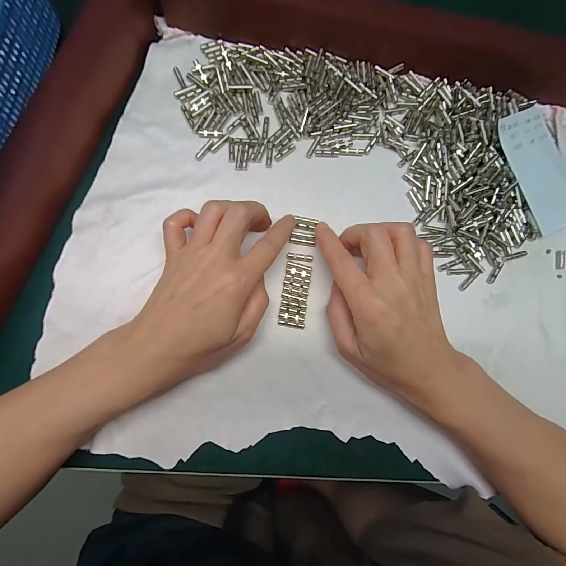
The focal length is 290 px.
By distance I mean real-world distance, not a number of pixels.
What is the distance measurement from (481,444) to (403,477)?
0.211ft

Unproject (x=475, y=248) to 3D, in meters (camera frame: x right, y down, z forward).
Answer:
(0.160, -0.028, 0.239)

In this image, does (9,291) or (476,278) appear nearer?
(9,291)

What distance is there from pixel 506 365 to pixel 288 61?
31.1 cm

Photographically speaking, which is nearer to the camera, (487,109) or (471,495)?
(471,495)

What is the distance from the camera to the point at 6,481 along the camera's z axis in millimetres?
157

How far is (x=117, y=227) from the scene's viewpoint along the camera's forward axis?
8.73 inches

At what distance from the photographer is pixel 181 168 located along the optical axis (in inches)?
9.25

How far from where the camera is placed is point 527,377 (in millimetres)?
231

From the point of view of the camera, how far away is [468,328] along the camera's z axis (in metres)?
0.233

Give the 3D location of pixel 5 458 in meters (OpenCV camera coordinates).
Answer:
(-0.151, 0.096, 0.157)

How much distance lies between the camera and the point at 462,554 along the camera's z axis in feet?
0.585

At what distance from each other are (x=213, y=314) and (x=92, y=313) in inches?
3.98

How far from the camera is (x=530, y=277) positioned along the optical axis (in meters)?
0.242

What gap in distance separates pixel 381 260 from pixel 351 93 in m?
0.161

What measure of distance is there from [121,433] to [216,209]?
0.549 feet

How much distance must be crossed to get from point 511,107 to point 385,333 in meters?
0.245

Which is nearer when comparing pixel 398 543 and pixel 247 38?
pixel 398 543

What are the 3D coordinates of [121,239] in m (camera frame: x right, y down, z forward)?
(-0.124, -0.033, 0.221)

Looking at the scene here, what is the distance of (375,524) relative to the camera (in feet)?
0.774

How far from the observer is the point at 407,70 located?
0.249m
